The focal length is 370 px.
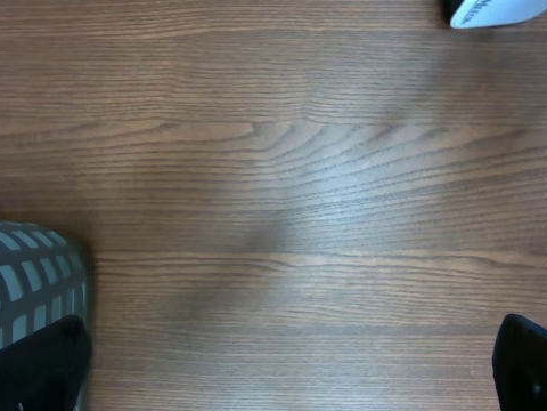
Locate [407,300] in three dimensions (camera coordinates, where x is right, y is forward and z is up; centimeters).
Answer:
(12.9, 35.7, -9.2)

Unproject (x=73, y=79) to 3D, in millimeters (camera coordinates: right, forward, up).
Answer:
(-189, 347, 119)

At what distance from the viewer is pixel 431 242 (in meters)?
0.356

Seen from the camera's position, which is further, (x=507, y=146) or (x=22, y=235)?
(x=507, y=146)

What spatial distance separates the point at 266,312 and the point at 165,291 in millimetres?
98

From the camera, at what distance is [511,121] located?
356 mm

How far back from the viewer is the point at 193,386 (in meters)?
0.355

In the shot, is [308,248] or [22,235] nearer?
[22,235]

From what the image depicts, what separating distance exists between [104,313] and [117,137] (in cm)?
16.8

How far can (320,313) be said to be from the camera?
356mm

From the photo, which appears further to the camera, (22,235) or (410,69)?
(410,69)

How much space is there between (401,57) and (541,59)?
13.6 cm

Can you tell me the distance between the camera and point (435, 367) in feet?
1.178

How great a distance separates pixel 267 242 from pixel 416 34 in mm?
244

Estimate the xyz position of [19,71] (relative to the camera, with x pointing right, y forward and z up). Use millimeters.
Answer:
(-240, 345, 127)

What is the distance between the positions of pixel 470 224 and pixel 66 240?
0.367 meters

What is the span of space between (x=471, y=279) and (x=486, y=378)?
9.9 cm

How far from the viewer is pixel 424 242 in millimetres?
356

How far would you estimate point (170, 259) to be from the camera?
0.351 m

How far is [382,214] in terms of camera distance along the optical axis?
355 mm

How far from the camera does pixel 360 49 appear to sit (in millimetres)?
352
